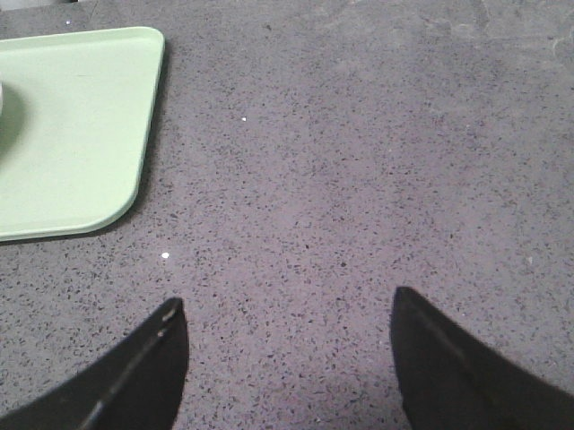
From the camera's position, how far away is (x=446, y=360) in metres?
0.080

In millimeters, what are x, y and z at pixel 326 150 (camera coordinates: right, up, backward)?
(34, 43, -348)

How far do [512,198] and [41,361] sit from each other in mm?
313

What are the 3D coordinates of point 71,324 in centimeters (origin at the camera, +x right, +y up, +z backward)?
(-12.8, -7.2, -26.7)

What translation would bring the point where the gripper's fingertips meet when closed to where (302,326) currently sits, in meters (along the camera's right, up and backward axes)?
(0.008, -0.039, -0.139)

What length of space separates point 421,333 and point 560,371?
189 millimetres

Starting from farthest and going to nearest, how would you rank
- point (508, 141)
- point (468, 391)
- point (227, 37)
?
point (227, 37) → point (508, 141) → point (468, 391)

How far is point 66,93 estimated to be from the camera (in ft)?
1.366

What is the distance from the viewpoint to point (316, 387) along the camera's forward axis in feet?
0.766

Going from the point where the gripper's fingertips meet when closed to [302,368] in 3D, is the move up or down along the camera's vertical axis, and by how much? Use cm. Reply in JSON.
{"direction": "down", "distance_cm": 5.7}

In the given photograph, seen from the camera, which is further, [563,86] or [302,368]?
[563,86]

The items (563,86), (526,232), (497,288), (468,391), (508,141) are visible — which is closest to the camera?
(468,391)

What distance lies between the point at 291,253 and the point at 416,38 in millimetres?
279

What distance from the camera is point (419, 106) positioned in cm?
37.4

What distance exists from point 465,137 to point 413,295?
0.272 m

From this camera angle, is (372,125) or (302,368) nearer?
(302,368)

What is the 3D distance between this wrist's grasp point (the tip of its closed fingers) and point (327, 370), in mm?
136

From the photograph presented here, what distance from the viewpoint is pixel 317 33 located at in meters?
0.461

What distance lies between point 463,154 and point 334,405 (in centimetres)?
20.7

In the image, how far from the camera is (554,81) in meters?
0.381

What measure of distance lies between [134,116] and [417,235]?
0.257 m

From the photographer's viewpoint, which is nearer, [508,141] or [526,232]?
[526,232]

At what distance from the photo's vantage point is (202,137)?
1.205 feet

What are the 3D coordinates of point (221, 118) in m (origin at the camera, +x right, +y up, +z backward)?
(-0.054, 0.074, -0.381)

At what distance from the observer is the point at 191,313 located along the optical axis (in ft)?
0.870

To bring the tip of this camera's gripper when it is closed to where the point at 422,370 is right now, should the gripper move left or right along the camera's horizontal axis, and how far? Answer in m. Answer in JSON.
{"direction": "right", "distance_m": 0.026}

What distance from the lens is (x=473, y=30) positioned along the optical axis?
0.443 m
